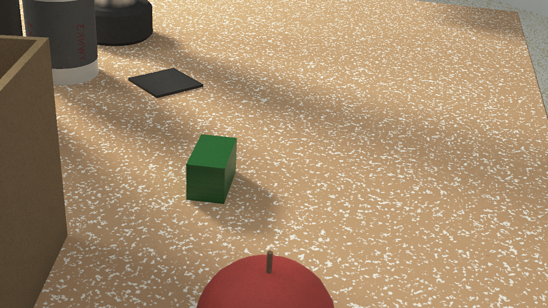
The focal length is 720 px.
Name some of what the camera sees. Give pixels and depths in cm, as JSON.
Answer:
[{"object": "block", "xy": [211, 168], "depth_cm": 44.7}, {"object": "tile", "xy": [165, 82], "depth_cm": 62.6}]

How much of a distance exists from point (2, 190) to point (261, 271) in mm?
117

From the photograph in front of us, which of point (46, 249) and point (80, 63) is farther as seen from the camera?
point (80, 63)

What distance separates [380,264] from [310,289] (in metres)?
0.118

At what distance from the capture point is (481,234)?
442 mm

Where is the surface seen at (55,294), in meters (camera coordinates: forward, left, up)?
(0.370, 0.113, -0.073)

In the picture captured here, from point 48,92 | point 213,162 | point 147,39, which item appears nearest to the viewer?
point 48,92

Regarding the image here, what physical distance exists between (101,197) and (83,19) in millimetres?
207

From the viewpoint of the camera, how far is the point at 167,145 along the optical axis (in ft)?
1.726

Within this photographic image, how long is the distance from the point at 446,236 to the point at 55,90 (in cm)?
35.1

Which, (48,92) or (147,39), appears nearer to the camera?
(48,92)

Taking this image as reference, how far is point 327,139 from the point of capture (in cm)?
55.0

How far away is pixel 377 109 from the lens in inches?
23.86

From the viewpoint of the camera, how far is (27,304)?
0.350 metres

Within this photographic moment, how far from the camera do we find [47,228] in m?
0.377

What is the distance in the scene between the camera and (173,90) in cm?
61.1

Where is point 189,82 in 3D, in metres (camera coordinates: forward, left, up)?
(0.630, 0.075, 0.063)

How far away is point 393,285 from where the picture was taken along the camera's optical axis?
39.2 cm
